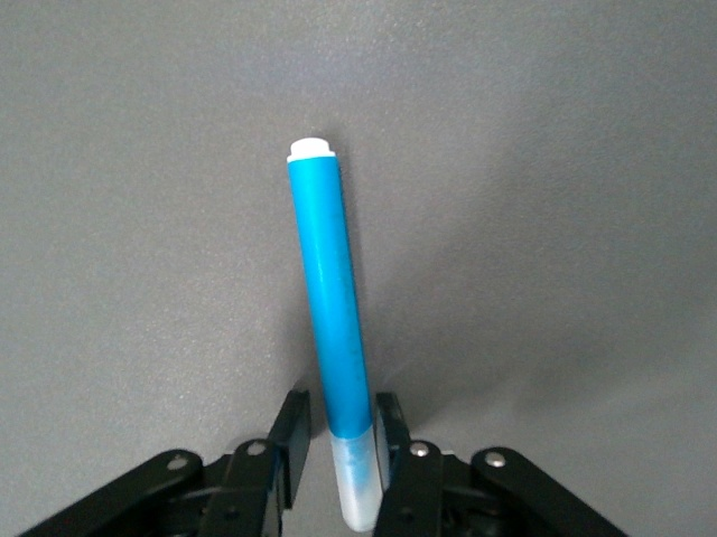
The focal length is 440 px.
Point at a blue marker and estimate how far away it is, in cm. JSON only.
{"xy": [315, 178], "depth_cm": 13.1}
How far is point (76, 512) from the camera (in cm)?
9.2
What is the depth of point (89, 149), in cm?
14.6
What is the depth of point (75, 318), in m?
0.156
